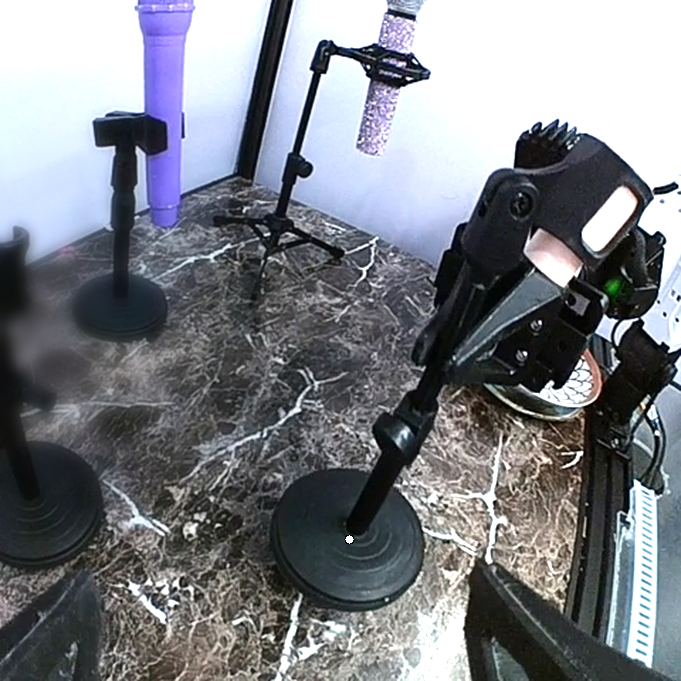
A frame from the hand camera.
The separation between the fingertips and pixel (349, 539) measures 25 centimeters.
